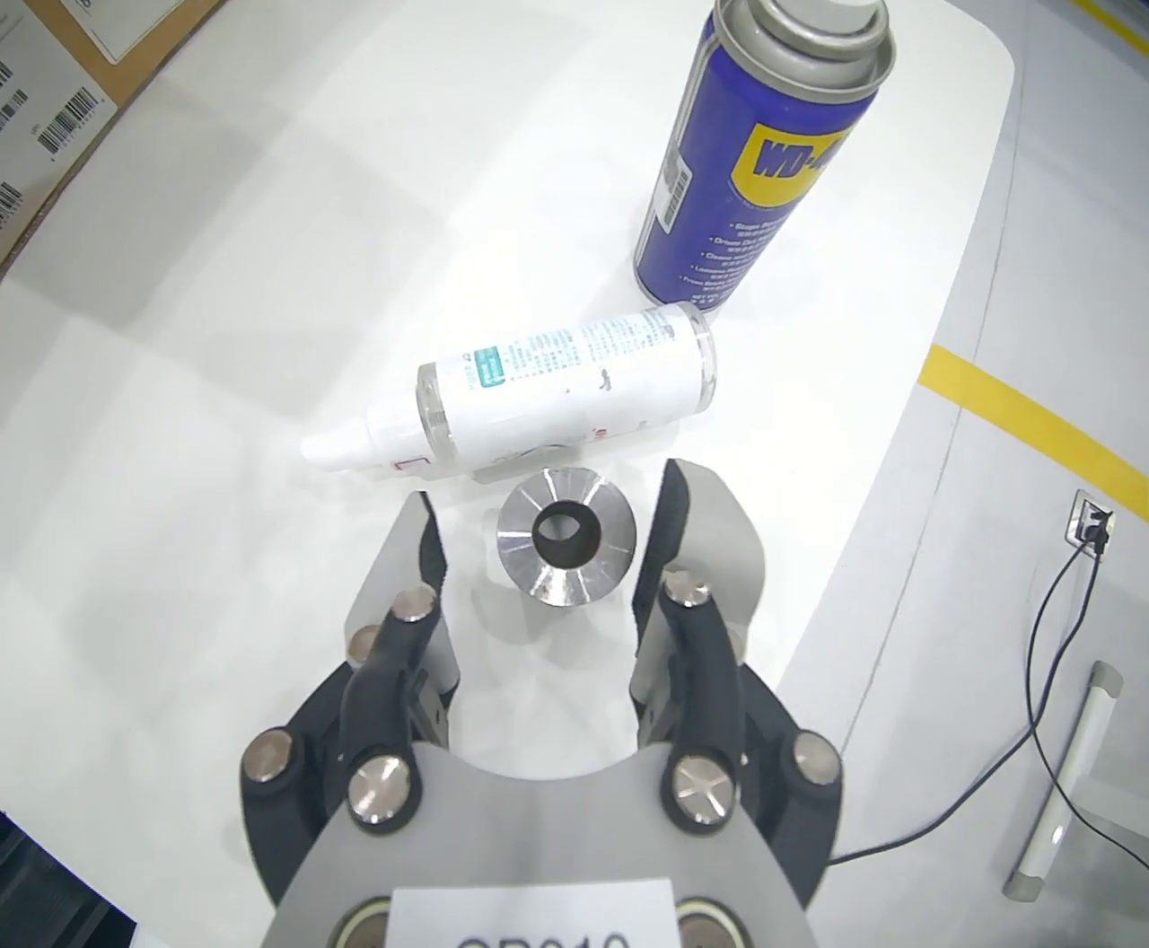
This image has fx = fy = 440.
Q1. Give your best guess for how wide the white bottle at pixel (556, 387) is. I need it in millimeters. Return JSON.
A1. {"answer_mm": 35}

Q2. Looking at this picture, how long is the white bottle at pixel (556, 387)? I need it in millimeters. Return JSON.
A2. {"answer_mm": 137}

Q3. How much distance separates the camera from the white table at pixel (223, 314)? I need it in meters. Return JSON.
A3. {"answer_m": 0.172}

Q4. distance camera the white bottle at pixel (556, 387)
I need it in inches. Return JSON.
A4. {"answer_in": 5.1}

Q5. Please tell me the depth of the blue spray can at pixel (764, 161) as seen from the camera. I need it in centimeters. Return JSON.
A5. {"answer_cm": 10.0}

